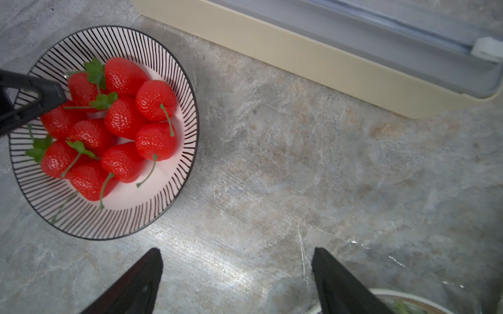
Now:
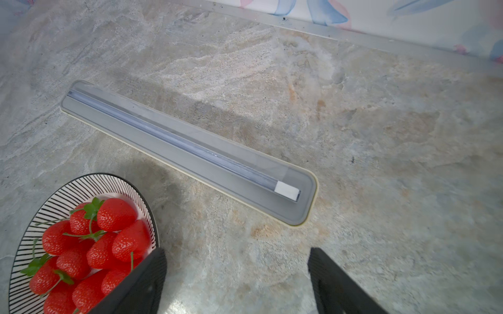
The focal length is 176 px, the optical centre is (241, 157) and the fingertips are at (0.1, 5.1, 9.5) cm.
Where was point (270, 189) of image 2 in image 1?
[461, 51]
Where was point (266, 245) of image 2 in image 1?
[388, 145]
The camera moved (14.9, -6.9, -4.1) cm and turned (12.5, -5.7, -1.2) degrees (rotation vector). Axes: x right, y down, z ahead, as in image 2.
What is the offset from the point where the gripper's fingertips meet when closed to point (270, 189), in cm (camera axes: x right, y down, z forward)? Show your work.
In image 1: (461, 51)
Lens distortion: small
Corrected for the turn = (461, 51) rotated by (-12.5, 5.7, 1.2) degrees = (486, 92)
Shift in x = 486 - 270 = 216 px
Pixels from centre = 486 - 241 = 245 px
Depth = (focal length × move right - pixels from centre × move ahead) / shift = (176 × 14.9 - 245 × (-4.1)) / 216 = (2622.4 - (-1004.5)) / 216 = 3626.9 / 216 = 16.8 cm
Right of the camera ≈ 2.8 cm
Down from the camera ≈ 2.8 cm
From the fingertips = (right, down, depth) - fingertips = (2.8, 2.8, 16.8) - (0.1, 5.1, 9.5) = (2.7, -2.3, 7.3) cm
Is that point where the fingertips would close? no
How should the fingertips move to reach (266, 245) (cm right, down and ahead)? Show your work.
In image 1: (388, 145)
Lens distortion: small
Corrected for the turn = (388, 145) rotated by (-12.5, 5.7, 1.2) degrees = (422, 188)
Shift in x = 422 - 266 = 156 px
Pixels from centre = 422 - 241 = 181 px
Depth = (focal length × move right - pixels from centre × move ahead) / shift = (176 × 14.9 - 181 × (-4.1)) / 156 = (2622.4 - (-742.1)) / 156 = 3364.5 / 156 = 21.6 cm
Right of the camera ≈ 3.1 cm
Down from the camera ≈ 10.1 cm
From the fingertips = (right, down, depth) - fingertips = (3.1, 10.1, 21.6) - (0.1, 5.1, 9.5) = (3.0, 5.0, 12.1) cm
Is that point where the fingertips would close? no
